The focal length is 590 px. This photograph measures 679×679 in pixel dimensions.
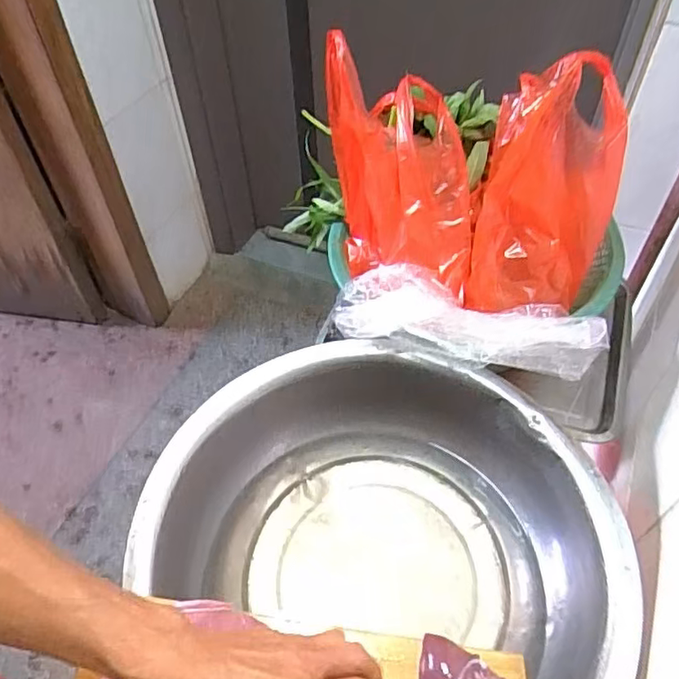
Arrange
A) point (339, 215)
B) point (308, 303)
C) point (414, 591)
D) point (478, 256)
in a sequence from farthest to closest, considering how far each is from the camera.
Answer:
point (308, 303) > point (339, 215) > point (478, 256) > point (414, 591)

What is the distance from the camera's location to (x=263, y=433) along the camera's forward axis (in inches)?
26.47

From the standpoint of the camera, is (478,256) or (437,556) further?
(478,256)

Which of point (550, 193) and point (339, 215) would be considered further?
point (339, 215)

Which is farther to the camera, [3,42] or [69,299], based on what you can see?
[69,299]

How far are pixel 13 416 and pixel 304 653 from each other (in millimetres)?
1292

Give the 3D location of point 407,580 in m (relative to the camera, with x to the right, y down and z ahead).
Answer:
(0.069, 0.244, 0.593)

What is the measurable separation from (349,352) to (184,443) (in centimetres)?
19.7

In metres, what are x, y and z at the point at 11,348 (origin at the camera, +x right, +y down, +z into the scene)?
(-0.855, 0.025, 1.530)

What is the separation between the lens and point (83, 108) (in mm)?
1161

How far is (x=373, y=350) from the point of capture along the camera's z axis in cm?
64.6

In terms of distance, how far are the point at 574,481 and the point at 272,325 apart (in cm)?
105.3

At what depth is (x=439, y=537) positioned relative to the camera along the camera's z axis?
24.58 inches

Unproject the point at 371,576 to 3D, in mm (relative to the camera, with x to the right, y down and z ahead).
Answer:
(33, 243, 600)

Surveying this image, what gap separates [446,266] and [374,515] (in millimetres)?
291

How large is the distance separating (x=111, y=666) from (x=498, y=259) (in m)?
0.537

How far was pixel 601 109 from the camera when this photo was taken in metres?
0.608

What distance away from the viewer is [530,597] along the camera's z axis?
0.571 meters

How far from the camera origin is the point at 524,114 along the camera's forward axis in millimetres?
642

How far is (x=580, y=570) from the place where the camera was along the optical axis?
533 millimetres

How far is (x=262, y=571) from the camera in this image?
0.606 meters

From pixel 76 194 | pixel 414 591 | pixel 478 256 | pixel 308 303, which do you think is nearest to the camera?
pixel 414 591

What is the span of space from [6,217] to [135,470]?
2.229 feet
